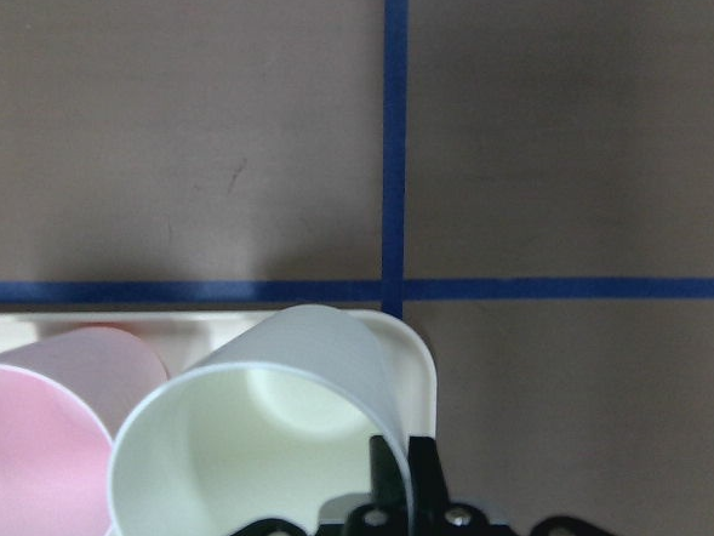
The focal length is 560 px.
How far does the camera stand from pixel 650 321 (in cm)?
26.4

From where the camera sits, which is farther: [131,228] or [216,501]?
[131,228]

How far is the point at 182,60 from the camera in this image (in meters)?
0.240

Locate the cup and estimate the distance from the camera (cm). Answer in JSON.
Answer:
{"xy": [255, 449], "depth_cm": 21.3}

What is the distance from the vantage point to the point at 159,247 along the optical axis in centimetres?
25.3

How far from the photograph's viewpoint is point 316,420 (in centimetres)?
22.5

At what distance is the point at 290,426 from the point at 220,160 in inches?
4.62

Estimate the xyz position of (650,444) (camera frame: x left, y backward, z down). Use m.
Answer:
(-0.145, -0.275, 0.087)

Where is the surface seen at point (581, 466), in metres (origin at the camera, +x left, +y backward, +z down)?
(-0.111, -0.276, 0.098)

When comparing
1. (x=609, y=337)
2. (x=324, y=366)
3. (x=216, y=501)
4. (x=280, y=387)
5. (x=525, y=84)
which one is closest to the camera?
(x=324, y=366)

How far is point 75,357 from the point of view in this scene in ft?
0.659

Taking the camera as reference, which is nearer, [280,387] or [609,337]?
[280,387]

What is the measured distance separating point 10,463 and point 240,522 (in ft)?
0.343

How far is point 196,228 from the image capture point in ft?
0.827

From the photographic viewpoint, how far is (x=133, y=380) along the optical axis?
21.8 centimetres

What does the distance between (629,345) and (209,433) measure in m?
0.195

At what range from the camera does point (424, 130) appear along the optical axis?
0.247m

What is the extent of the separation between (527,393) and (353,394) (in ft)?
0.502
